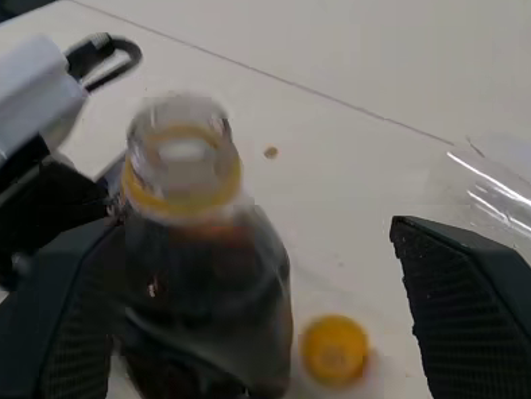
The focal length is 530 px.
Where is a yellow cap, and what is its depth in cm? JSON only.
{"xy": [333, 349], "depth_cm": 25.0}
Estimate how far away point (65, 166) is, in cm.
21.9
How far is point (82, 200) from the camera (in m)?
0.221
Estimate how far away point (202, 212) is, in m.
0.143
